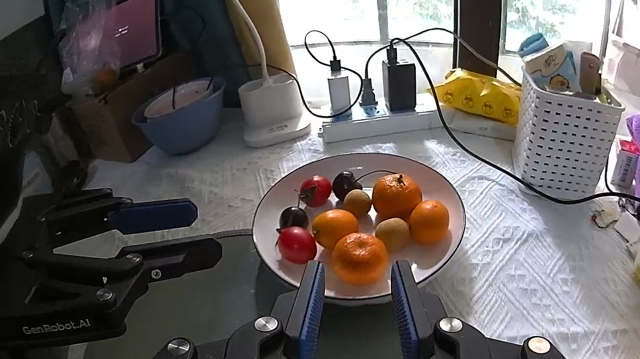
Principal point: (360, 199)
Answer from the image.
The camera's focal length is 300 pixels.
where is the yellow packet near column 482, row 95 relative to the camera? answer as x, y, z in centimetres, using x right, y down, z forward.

16.3, -12.4, 34.4

